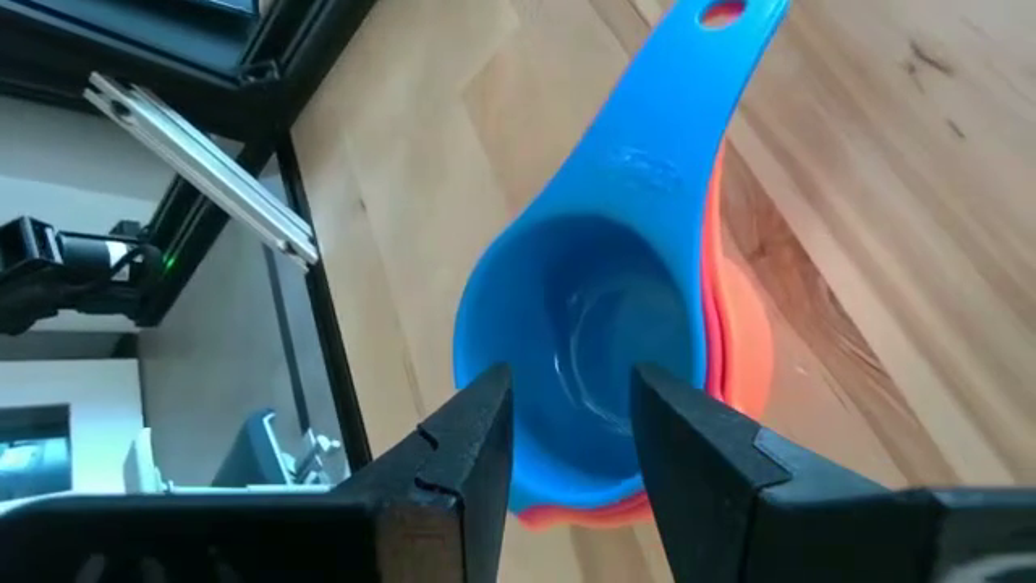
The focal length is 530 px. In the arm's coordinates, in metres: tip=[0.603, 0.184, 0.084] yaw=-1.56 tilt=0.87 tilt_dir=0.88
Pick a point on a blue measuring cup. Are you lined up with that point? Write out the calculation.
Blue measuring cup: pixel (591, 347)
Where the gripper would land if lowered vertically: (724, 379)
Offset right in the picture ≈ -0.022 m
Offset up in the picture ≈ 0.009 m
Picture right, in the arm's axes = (cos(yaw), sin(yaw)) = (cos(-1.56), sin(-1.56)) = (0.011, -1.000)
Picture up, in the arm's axes = (-sin(yaw), cos(yaw)) = (1.000, 0.011)
Move = offset right × picture right + offset up × picture up = -0.022 × (0.011, -1.000) + 0.009 × (1.000, 0.011) = (0.009, 0.022) m
Target = tip + move = (0.603, 0.184) + (0.009, 0.022) = (0.612, 0.206) m
Distance to move = √(0.009² + 0.022²) = 0.024 m
Lined up (within 0.02 m)? 0.024 ≥ 0.02, so no
